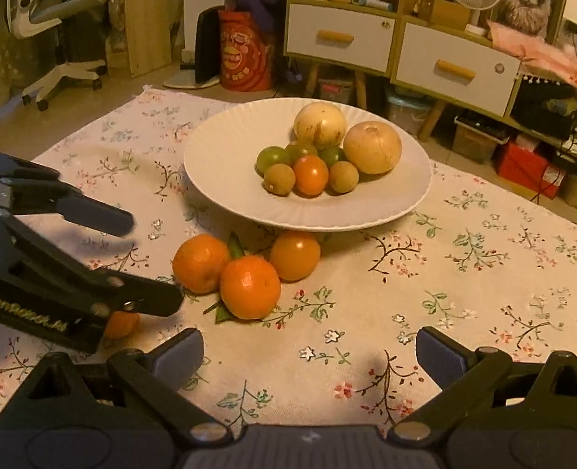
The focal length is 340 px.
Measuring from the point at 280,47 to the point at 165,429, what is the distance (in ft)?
4.738

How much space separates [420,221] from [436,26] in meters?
0.864

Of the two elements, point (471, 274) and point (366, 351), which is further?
point (471, 274)

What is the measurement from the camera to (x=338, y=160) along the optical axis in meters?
0.299

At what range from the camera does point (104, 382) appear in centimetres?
7.3

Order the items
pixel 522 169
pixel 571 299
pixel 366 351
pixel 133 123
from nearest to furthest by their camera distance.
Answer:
pixel 366 351, pixel 571 299, pixel 133 123, pixel 522 169

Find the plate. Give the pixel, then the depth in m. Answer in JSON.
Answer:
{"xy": [219, 186], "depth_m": 0.254}

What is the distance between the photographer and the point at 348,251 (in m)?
0.245

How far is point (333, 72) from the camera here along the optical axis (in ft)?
3.663

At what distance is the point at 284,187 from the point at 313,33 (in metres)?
0.968

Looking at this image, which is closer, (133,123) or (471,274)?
(471,274)

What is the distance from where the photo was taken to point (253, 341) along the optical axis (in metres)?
0.195

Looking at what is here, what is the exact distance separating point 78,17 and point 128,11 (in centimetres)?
40.6

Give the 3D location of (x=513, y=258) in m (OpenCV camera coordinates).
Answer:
(0.189, 0.018, 0.245)

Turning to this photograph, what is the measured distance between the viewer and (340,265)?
0.236m

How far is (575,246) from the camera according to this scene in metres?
0.266

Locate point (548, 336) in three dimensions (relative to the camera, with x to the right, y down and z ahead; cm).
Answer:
(18.9, 7.2, 19.1)

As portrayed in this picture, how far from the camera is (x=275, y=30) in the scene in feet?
3.792
